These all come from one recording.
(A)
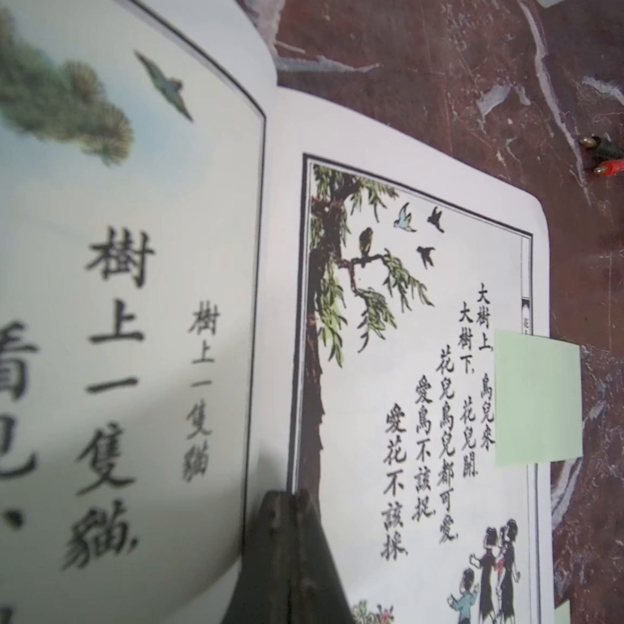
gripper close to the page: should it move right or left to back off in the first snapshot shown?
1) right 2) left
1) right
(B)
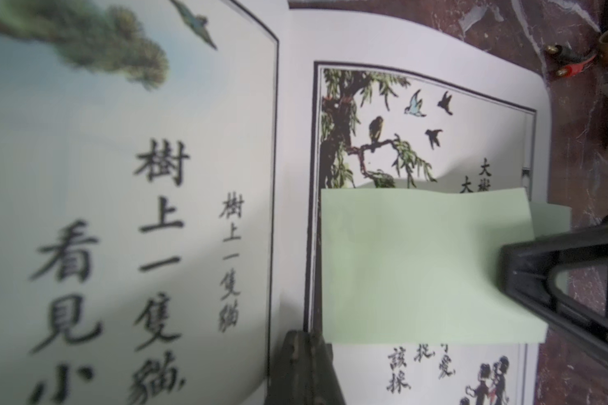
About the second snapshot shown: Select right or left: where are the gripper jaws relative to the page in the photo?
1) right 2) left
1) right
